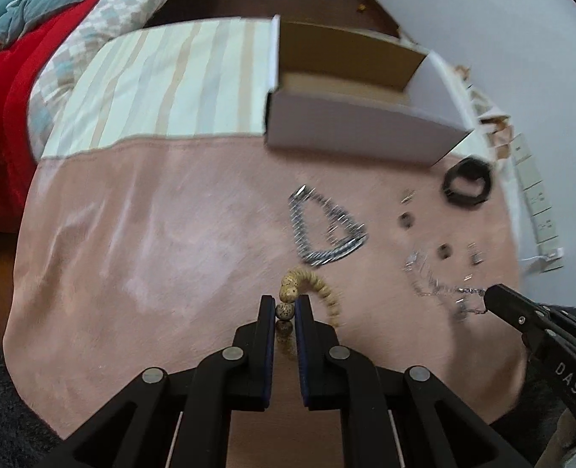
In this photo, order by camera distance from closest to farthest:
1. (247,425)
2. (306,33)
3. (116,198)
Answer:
(247,425) < (116,198) < (306,33)

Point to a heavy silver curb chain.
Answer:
[323, 231]

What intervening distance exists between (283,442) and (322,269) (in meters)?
0.14

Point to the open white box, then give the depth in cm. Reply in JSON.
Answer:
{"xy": [362, 116], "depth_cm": 18.6}

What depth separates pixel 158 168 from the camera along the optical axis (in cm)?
20.3

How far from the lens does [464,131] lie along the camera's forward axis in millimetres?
183

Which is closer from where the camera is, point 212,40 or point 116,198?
point 116,198

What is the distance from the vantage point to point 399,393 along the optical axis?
0.204ft

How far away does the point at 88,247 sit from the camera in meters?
0.17

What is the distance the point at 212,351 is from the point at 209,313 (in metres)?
0.03

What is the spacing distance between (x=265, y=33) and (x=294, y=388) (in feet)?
1.33

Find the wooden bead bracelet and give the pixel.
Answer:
(315,286)

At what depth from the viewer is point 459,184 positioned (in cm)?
24.8

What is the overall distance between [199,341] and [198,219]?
3.70 inches

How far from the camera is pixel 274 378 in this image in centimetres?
17.0

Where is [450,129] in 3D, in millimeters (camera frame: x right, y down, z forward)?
(146, -93, 186)

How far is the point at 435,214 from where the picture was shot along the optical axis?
0.755ft

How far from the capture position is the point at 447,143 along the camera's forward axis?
207 millimetres

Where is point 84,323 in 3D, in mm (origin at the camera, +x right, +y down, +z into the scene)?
(-166, 73, 155)
